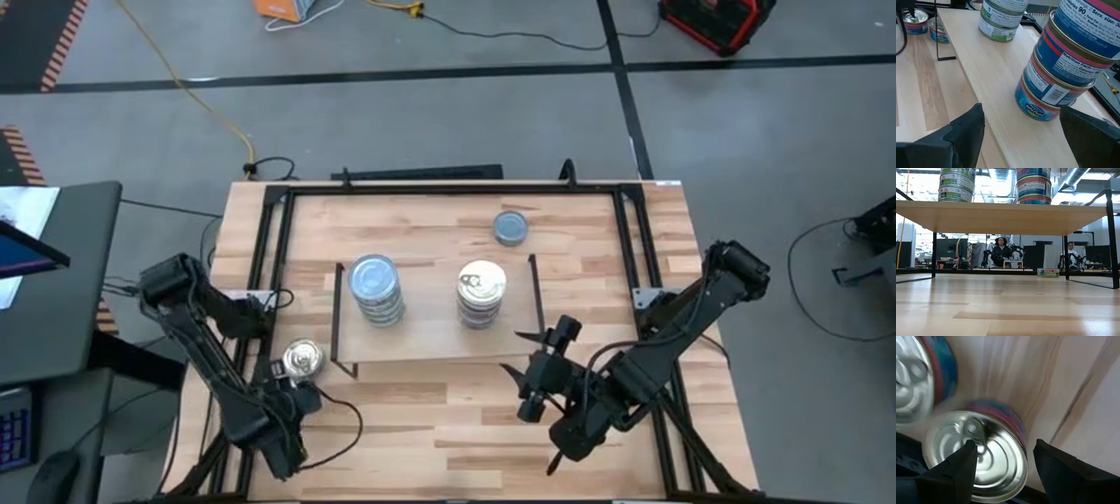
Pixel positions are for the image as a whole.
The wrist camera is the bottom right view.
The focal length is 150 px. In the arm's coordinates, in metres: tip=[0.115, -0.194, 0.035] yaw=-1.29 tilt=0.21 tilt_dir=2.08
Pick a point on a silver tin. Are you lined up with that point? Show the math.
Silver tin: at (997, 459)
Where the gripper would land: (1006, 445)
Error right in the image ≈ -0.007 m
Error up in the image ≈ -0.015 m
Image right, in the arm's axes = (cos(yaw), sin(yaw)) = (cos(-1.29), sin(-1.29)) = (0.277, -0.961)
Image up, in the arm's axes = (-sin(yaw), cos(yaw)) = (0.961, 0.277)
Move = error right × image right + error up × image up = -0.007 × (0.277, -0.961) + (-0.015) × (0.961, 0.277) = (-0.016, 0.003) m
New position = tip + move = (0.115, -0.194) + (-0.016, 0.003) = (0.099, -0.191) m
Length of the move = √((-0.016)² + 0.003²) = 0.016 m
Lined up (within 0.02 m)? 0.016 < 0.02, so yes
